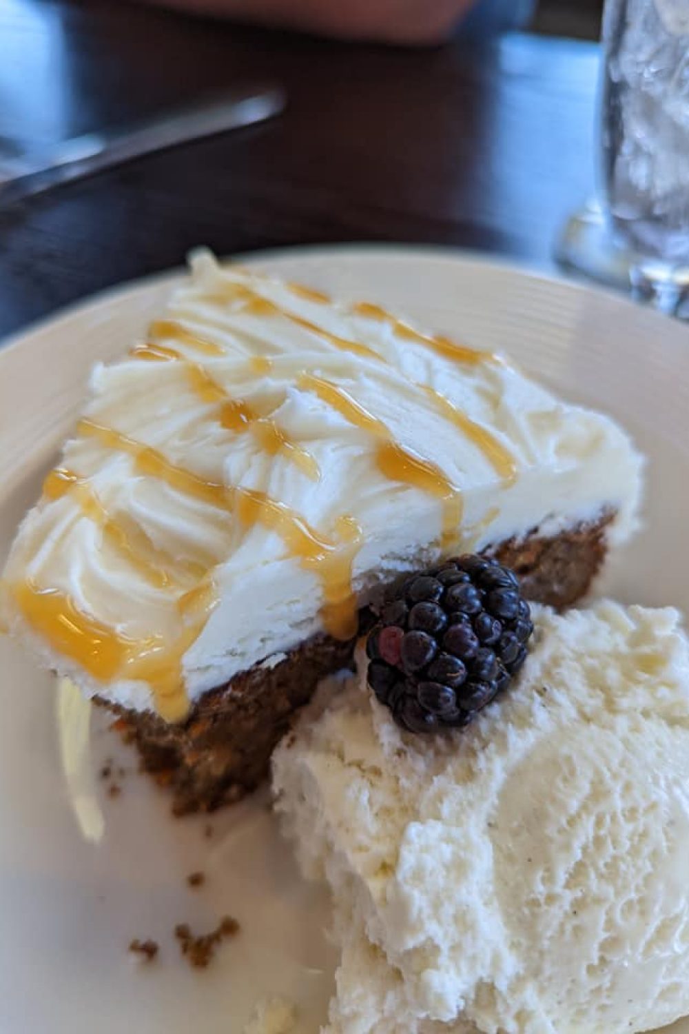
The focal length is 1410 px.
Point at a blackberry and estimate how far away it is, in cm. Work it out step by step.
Pixel: (448, 642)
Edge pixels: (395, 719), (506, 568)
Size in the image = sqrt((506 - 395)^2 + (719 - 568)^2) = 187 px
Actual size: about 2.4 cm
Distance = focal length * actual size / size in the image = 1410 * 2.4 / 187 = 18.1 cm
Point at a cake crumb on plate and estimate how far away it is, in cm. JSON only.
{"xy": [204, 941], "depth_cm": 19.1}
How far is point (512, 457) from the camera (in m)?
0.202
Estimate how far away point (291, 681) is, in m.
0.205
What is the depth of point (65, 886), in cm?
19.4
